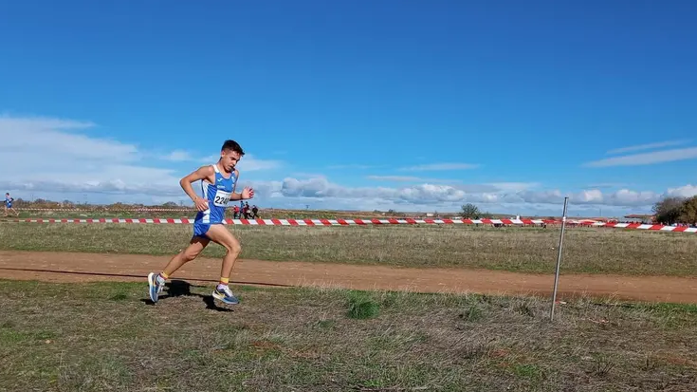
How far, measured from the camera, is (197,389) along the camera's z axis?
4817 millimetres

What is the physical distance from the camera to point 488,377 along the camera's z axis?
5.16 metres

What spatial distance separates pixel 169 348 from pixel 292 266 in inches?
402

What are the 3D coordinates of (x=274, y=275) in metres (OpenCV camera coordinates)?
(-1.60, 1.74, 13.75)

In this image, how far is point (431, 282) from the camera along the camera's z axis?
13.3 metres

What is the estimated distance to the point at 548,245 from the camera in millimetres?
27110

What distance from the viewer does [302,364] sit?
5511 millimetres

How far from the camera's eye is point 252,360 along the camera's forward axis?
5.64 metres

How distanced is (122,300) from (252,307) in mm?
1903

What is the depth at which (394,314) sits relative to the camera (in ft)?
26.1

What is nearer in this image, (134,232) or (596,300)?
(596,300)

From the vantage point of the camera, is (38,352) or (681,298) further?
(681,298)

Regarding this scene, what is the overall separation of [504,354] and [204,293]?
5.51 metres

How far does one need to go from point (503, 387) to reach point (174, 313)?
468cm

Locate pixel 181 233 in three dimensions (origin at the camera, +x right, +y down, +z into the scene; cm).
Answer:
(-868, 196, 3337)

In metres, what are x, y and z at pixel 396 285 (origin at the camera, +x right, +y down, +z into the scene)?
(0.98, 1.81, 12.62)

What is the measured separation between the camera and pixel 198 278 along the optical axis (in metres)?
12.7

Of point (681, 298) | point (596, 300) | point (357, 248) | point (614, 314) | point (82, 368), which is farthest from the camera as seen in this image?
point (357, 248)

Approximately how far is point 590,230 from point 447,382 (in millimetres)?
47486

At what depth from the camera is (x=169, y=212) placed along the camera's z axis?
233ft

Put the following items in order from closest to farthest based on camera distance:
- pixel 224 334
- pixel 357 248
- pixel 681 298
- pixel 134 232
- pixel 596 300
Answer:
pixel 224 334
pixel 596 300
pixel 681 298
pixel 357 248
pixel 134 232

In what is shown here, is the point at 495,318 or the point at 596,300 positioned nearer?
the point at 495,318

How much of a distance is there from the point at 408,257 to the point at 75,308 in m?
12.2
